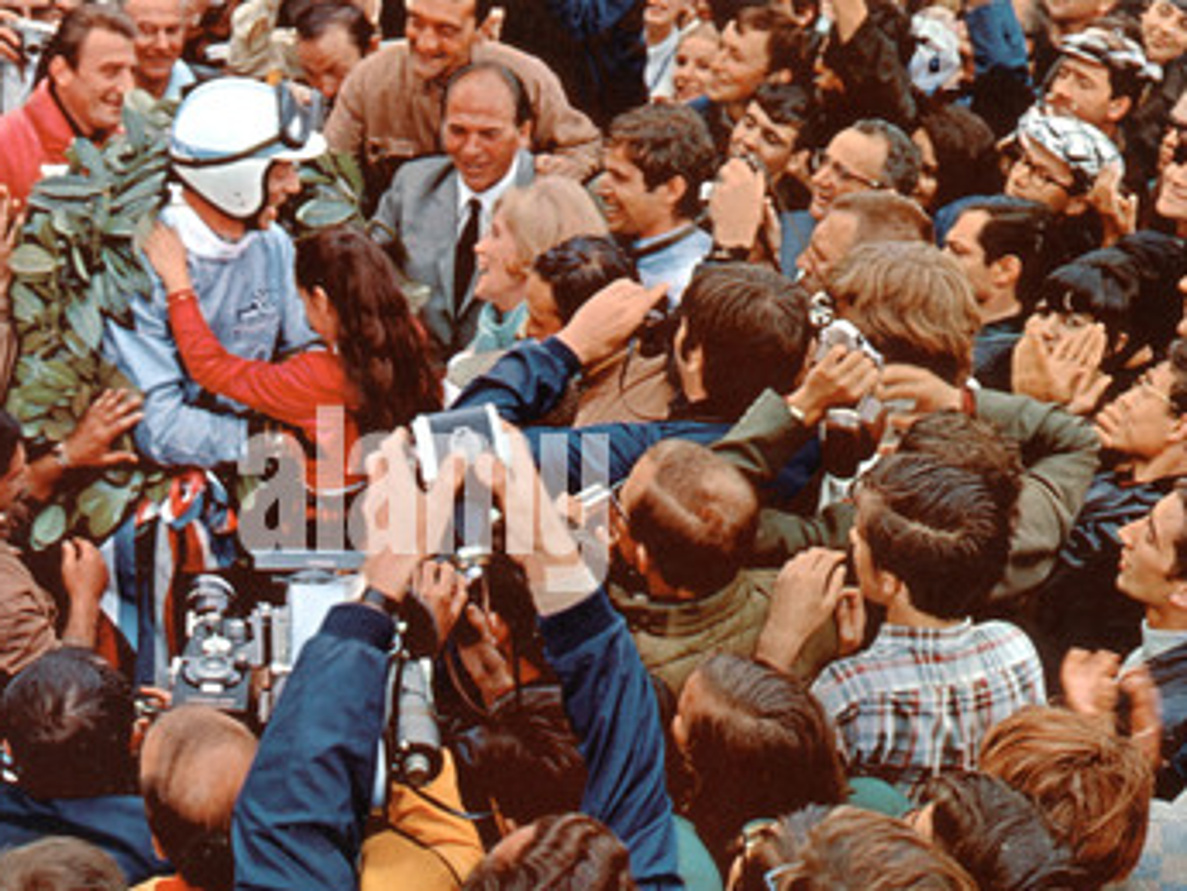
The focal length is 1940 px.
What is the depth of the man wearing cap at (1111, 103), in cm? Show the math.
Edges: (1127, 37), (1127, 180)
Actual span ≈ 30.0 cm
Span in the image = 180 − 37 = 143 px
Depth = focal length × actual span ÷ span in the image = 1940 × 30.0 ÷ 143 = 407.0 cm
